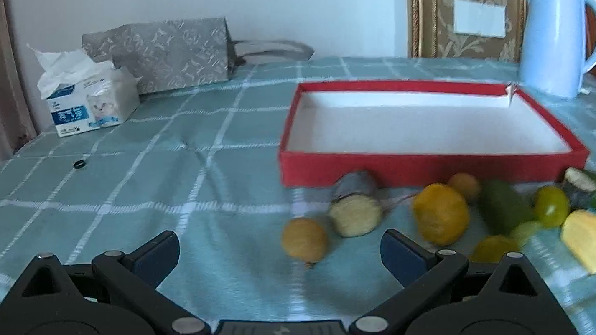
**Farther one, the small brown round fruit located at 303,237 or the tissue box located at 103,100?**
The tissue box is the farther one.

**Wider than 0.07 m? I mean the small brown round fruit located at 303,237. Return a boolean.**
false

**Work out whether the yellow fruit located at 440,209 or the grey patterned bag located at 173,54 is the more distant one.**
The grey patterned bag is the more distant one.

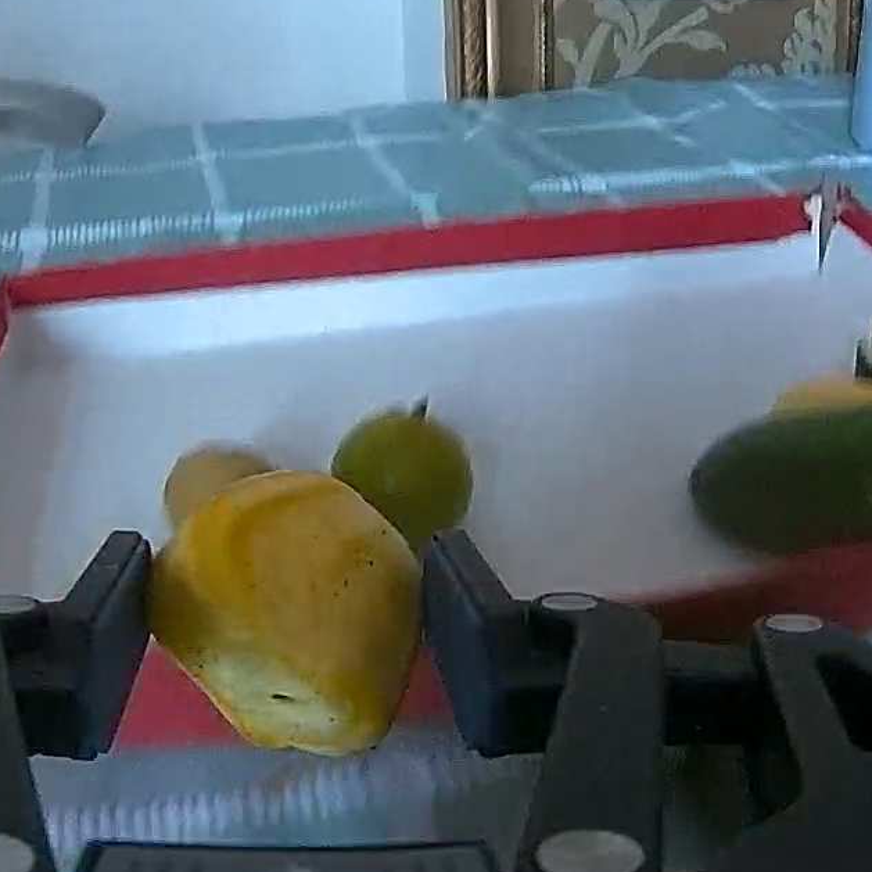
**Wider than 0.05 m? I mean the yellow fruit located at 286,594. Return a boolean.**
false

